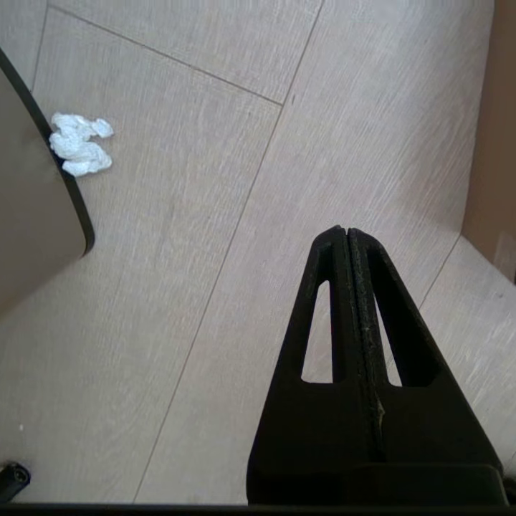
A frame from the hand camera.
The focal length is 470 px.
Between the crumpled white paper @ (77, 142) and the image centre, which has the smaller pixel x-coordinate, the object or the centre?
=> the object
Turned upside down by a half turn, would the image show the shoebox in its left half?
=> yes
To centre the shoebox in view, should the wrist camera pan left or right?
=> right
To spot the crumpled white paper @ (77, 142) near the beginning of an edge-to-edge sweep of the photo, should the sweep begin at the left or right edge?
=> left
